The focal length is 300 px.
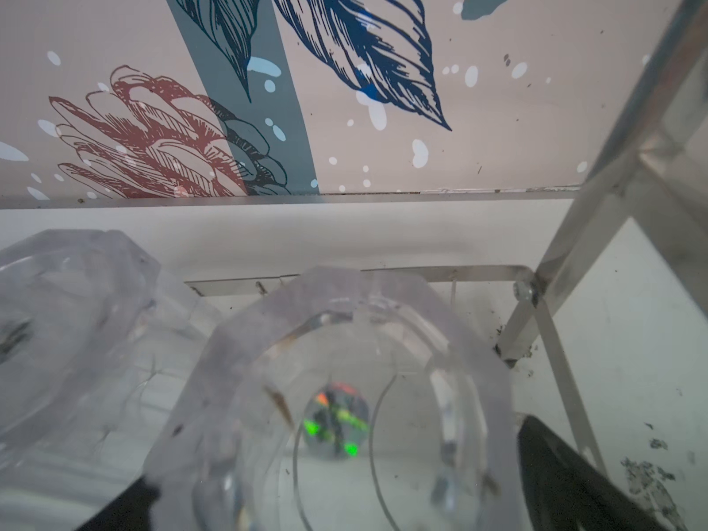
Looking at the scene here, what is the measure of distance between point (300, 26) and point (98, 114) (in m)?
0.232

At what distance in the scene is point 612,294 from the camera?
0.685 feet

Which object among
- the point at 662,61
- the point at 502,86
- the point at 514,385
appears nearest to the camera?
the point at 662,61

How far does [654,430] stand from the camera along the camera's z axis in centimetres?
16.1

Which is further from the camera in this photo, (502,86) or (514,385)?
(502,86)

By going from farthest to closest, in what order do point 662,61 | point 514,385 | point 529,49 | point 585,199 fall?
1. point 529,49
2. point 514,385
3. point 585,199
4. point 662,61

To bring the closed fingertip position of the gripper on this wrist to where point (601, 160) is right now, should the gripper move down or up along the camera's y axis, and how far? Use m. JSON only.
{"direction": "up", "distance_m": 0.079}

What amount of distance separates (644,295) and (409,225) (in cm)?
18.4

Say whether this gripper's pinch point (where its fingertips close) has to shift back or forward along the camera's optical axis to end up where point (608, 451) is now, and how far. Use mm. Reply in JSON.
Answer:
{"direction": "forward", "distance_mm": 64}

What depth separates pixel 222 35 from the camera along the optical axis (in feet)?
0.825

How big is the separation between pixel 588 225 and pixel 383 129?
22.8 cm

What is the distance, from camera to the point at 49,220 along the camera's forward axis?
13.72 inches

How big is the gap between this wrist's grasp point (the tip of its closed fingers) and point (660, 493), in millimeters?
173

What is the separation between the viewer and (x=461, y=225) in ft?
0.876

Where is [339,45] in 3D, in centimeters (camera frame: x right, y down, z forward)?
(-1.1, -17.0, 24.5)

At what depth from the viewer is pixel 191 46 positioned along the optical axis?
0.261 meters

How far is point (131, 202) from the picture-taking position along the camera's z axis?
1.237ft

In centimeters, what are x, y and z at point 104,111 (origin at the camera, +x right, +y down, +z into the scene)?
(-25.0, -14.5, 31.5)

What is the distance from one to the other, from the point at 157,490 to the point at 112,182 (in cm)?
42.1

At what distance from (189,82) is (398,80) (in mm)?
192

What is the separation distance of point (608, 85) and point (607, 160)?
0.235 m

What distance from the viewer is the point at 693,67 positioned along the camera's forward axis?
58 mm

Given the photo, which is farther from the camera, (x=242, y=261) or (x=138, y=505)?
(x=242, y=261)

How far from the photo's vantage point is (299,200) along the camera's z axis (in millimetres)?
339

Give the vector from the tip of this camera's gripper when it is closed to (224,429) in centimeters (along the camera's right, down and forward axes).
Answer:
(-4.9, 0.3, 1.1)

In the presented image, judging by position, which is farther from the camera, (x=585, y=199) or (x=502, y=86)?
(x=502, y=86)

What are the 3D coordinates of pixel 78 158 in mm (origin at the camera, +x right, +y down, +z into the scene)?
(-311, -115, 359)
